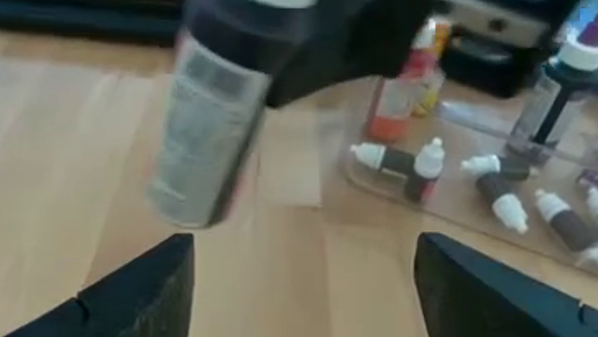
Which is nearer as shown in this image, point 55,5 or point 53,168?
point 53,168

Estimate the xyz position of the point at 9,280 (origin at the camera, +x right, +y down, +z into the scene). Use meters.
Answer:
(-0.164, 0.063, 0.284)

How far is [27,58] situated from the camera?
17.73 inches

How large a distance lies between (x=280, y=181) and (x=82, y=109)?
0.558 feet

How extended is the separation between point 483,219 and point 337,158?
11.2 centimetres

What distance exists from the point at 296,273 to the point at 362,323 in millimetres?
48

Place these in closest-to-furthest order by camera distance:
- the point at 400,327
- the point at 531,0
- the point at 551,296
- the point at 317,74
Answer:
the point at 551,296 < the point at 317,74 < the point at 531,0 < the point at 400,327

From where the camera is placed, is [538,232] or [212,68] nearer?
[212,68]

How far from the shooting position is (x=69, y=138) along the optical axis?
0.380m

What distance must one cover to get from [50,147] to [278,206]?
17.2 centimetres

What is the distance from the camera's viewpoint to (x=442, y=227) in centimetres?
38.0

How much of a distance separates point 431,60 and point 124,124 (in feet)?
0.770

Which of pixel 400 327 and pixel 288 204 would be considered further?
pixel 288 204

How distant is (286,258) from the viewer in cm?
33.3

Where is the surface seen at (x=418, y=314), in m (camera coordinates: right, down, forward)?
(0.068, 0.085, 0.319)

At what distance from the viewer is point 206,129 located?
155 mm

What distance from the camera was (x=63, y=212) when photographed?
328 millimetres

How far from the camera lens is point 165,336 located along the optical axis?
83 mm

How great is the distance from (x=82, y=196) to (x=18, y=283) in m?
0.075

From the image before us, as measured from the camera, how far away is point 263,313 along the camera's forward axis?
0.300 metres

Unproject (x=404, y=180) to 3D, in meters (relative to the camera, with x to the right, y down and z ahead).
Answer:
(0.072, 0.008, 0.379)

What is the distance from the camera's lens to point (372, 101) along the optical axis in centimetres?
36.7

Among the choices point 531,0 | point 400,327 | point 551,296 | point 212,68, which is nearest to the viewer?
point 551,296
